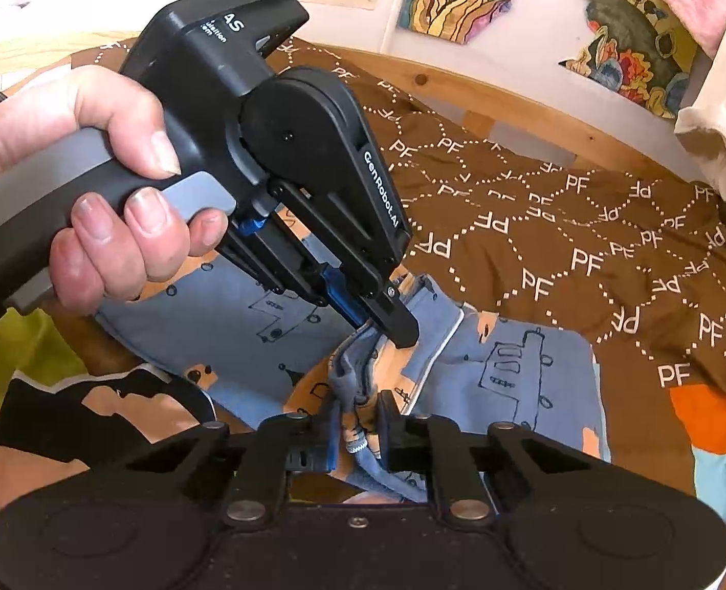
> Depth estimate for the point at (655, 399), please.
Approximately 22.5 centimetres.
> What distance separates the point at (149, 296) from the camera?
The camera is 22.4 centimetres from the point at (149, 296).
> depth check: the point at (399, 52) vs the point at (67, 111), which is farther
The point at (399, 52) is more distant.
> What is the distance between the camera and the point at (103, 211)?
Roughly 9.4 centimetres from the viewpoint.
